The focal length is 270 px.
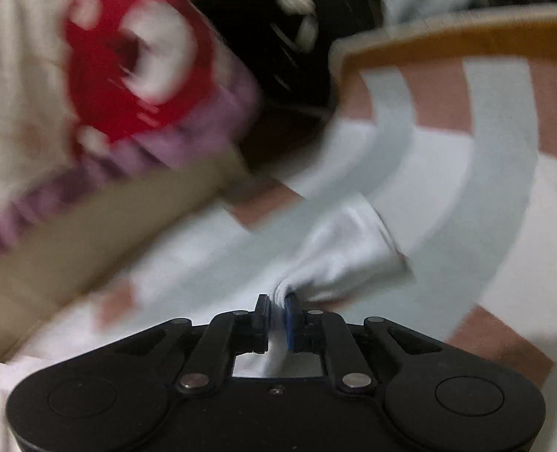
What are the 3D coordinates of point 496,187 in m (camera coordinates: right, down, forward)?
(0.163, -0.031, 0.157)

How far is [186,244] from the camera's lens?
287mm

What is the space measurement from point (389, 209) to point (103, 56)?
302mm

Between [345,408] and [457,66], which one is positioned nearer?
[345,408]

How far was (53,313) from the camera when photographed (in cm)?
28.7

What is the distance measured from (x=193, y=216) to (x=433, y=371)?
1.037 feet

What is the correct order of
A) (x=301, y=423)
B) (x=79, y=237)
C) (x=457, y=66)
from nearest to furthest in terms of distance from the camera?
(x=301, y=423), (x=457, y=66), (x=79, y=237)

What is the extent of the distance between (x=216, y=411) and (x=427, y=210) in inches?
7.91

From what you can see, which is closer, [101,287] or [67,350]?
[67,350]

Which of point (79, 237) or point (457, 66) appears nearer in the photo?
point (457, 66)

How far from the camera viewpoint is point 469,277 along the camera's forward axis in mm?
139

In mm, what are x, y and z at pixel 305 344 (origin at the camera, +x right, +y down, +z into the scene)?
(10, 43, 93)

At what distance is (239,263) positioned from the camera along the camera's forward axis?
23.1cm

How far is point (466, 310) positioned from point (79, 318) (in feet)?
1.258

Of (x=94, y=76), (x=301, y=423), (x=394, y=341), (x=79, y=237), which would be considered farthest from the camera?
(x=79, y=237)

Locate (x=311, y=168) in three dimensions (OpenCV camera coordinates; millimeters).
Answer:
(38, -66, 310)

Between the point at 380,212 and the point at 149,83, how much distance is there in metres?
0.232

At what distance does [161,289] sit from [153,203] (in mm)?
115

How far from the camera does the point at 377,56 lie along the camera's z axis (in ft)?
0.717

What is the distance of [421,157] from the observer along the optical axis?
218mm

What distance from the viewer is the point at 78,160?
0.233 metres

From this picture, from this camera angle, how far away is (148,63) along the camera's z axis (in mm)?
196

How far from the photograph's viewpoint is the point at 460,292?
13.5cm
